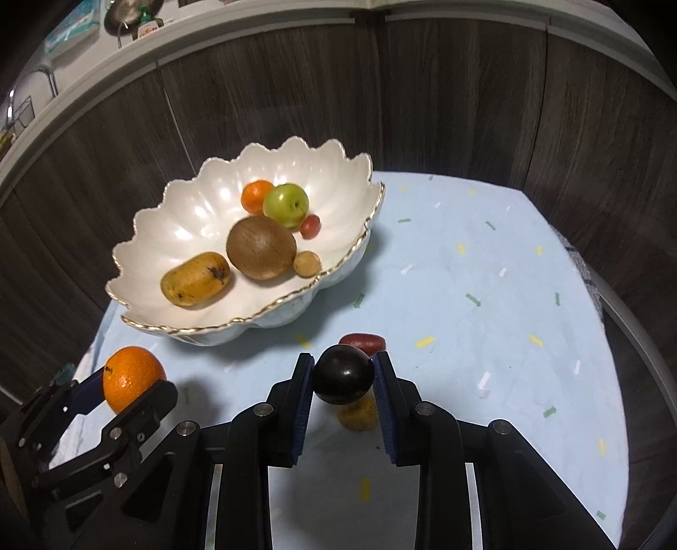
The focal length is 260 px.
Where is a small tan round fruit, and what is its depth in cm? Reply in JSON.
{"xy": [306, 262], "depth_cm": 21.3}
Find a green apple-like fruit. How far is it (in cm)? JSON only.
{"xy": [285, 205], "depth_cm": 24.4}
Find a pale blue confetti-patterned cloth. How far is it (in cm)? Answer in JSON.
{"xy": [518, 356], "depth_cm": 16.4}
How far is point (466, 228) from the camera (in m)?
0.256
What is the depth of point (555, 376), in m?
0.145
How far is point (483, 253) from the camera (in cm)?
23.2
